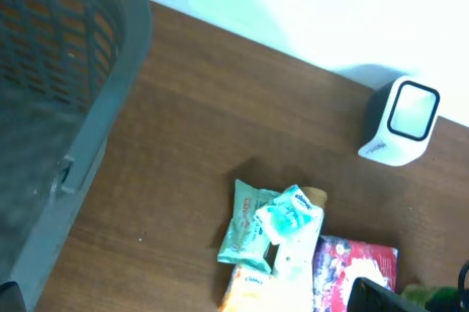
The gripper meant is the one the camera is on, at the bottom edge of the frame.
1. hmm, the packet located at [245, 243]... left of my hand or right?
Right.
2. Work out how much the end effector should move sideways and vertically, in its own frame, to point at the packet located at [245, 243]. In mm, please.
Right: 79 millimetres, down: 208 millimetres.
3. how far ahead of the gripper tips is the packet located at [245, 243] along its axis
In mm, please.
305 millimetres.
